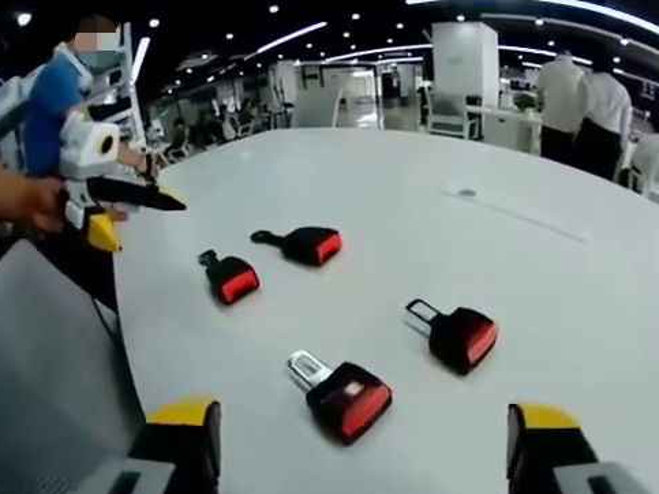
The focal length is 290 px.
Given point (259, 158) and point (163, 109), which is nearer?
point (259, 158)

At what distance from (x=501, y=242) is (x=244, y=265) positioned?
0.351 metres

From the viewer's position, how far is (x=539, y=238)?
36.4 cm

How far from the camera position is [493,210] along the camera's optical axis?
455 mm

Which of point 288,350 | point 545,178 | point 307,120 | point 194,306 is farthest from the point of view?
point 307,120

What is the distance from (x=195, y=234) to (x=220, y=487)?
457 millimetres

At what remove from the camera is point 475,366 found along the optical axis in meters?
0.202

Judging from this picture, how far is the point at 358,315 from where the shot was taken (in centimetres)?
28.1

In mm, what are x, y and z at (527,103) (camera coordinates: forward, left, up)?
(2380, -2145, 1713)

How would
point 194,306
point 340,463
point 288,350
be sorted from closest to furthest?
point 340,463 < point 288,350 < point 194,306

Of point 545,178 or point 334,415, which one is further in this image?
point 545,178

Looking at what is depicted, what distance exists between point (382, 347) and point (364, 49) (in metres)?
7.222

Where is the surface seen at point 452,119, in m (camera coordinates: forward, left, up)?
(2.626, -1.246, 1.379)

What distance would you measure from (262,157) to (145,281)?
0.765m

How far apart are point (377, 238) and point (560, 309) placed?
262 mm

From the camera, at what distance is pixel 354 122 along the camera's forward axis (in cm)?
552.6

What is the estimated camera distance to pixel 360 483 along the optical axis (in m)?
0.141

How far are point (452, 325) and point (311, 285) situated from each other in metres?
0.169

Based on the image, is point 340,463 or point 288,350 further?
point 288,350

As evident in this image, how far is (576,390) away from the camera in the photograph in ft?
0.512

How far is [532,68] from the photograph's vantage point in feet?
13.024

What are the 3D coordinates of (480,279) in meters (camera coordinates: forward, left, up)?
(0.303, -0.177, -0.034)

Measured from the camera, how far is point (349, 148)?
3.220 feet
